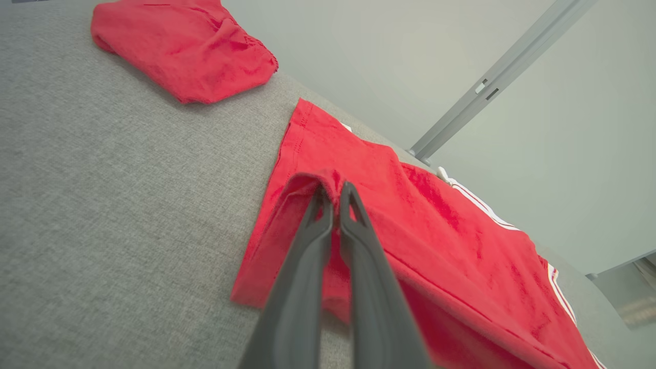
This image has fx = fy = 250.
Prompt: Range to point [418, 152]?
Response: 70.7 centimetres

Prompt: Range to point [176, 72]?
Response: 19.0 centimetres

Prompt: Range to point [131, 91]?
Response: 18.7 centimetres

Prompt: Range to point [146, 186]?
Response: 14.7 centimetres

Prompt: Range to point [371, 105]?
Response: 63.8 centimetres

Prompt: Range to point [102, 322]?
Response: 10.3 centimetres

